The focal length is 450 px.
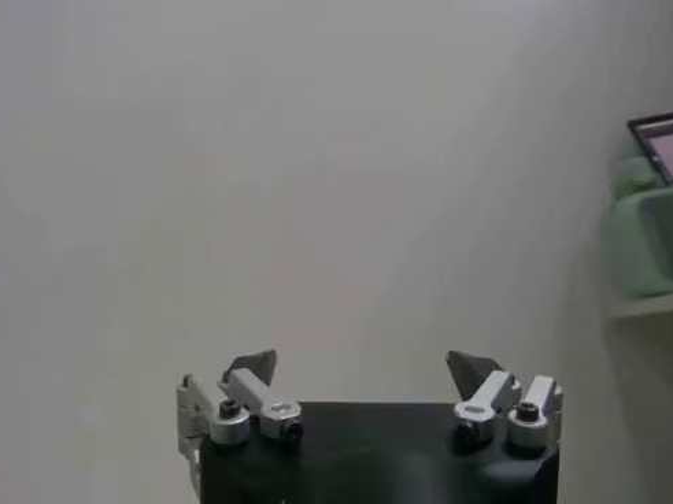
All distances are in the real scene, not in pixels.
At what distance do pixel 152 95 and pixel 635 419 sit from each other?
0.790m

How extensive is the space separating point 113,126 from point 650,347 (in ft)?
2.619

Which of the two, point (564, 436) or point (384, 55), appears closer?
point (564, 436)

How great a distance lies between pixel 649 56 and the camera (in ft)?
2.405

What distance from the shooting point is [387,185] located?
2.071 feet

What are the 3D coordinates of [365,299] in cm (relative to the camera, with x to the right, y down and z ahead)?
(3.8, 6.2, 58.8)

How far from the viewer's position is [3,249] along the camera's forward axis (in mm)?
564

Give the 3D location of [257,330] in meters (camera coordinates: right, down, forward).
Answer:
(-0.100, 0.099, 0.566)

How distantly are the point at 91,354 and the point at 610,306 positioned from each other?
684 mm

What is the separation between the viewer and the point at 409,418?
15.5 cm

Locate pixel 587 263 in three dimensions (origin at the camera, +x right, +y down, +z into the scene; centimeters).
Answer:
(35.6, 1.7, 62.9)

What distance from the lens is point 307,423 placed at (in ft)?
0.503

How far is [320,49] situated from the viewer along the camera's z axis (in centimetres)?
67.6

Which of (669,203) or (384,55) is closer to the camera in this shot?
(669,203)

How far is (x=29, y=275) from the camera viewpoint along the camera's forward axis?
55.8cm

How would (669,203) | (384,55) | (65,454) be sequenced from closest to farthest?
1. (65,454)
2. (669,203)
3. (384,55)

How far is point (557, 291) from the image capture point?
615 mm

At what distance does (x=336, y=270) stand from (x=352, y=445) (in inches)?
17.89

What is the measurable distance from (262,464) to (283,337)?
43.8cm

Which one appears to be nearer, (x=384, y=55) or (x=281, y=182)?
(x=281, y=182)

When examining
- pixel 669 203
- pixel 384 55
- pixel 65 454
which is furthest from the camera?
pixel 384 55

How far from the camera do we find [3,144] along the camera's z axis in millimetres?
599

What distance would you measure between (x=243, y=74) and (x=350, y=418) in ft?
1.990
